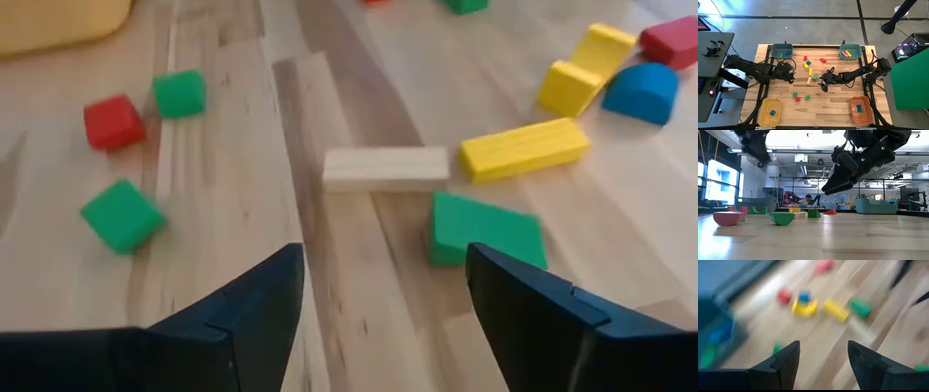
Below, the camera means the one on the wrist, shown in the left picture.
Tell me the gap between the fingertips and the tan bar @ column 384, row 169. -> About 102 mm.
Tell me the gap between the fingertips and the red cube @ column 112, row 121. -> About 228 mm.
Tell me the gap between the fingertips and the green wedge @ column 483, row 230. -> About 86 mm.
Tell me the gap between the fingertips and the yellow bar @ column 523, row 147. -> About 139 mm.
